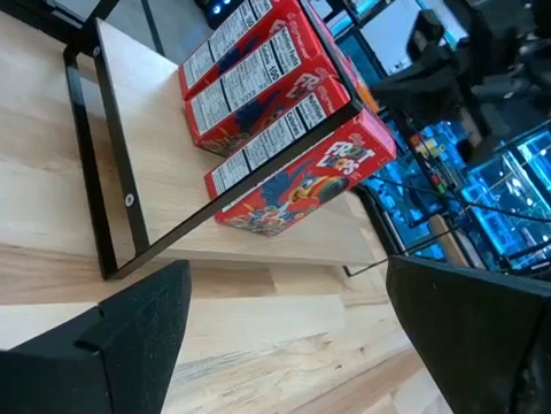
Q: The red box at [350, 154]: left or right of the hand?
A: right
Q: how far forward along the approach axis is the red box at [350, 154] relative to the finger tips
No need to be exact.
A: about 14 cm
